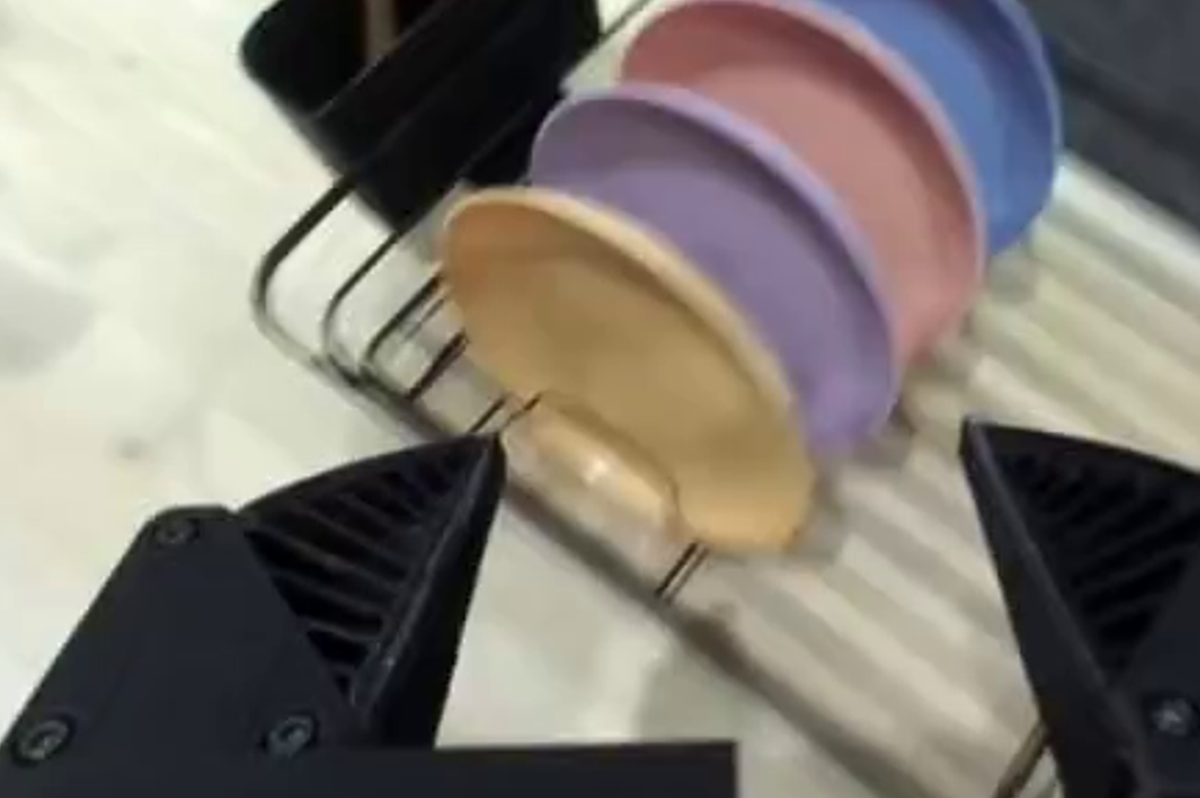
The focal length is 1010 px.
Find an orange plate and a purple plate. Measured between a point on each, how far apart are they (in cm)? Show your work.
Orange plate: at (627, 378), depth ≈ 40.7 cm
Purple plate: at (752, 228), depth ≈ 38.5 cm
Difference in the image plane ≈ 7.6 cm
Depth difference = 40.7 - 38.5 = 2.2 cm
Distance = √(difference in the image plane² + depth difference²) = √(7.6² + 2.2²) = 7.9 cm
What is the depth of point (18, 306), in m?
0.485
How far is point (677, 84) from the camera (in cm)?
41.2
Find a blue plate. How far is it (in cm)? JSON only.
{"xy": [935, 4], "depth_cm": 39.9}
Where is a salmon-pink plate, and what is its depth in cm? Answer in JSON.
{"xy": [871, 126], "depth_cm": 38.0}
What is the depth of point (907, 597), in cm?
45.0
